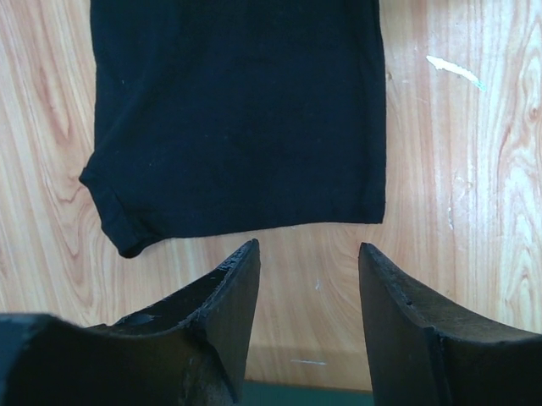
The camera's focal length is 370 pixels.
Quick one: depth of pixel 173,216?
23.8 cm.
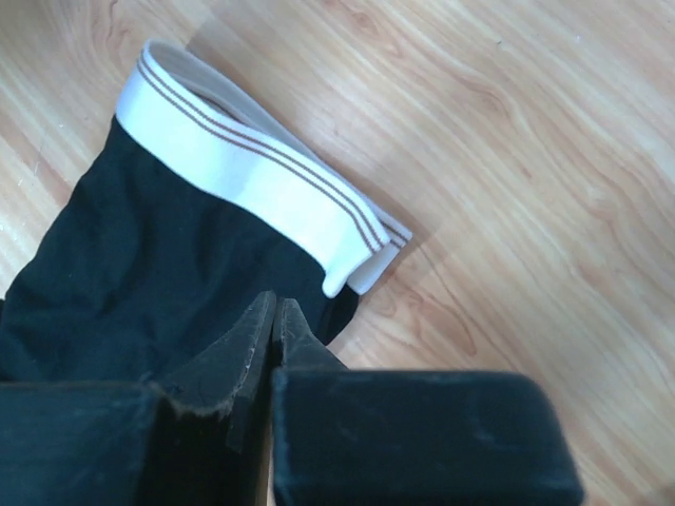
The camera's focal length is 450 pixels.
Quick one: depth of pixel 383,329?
21.0 cm.
